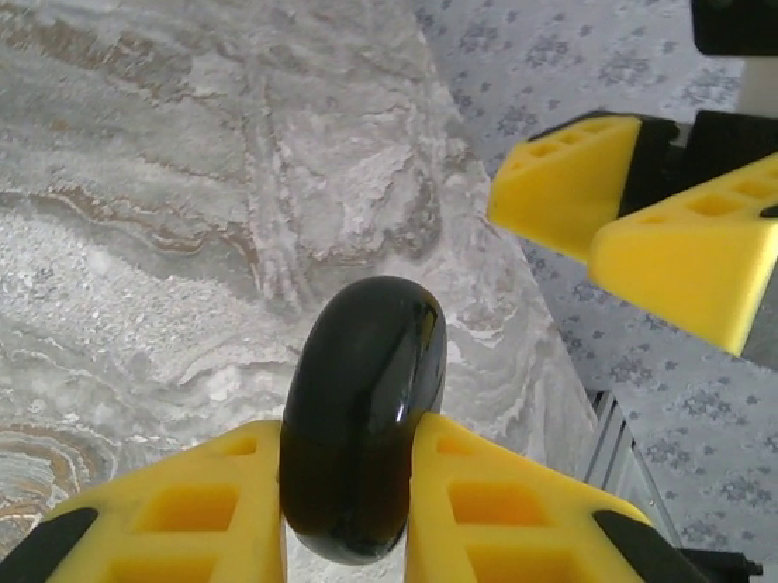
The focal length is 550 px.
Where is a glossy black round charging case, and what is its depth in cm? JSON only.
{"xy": [363, 414], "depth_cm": 7.7}
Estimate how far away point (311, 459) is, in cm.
7.7
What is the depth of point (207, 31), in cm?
38.5
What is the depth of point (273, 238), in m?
0.368
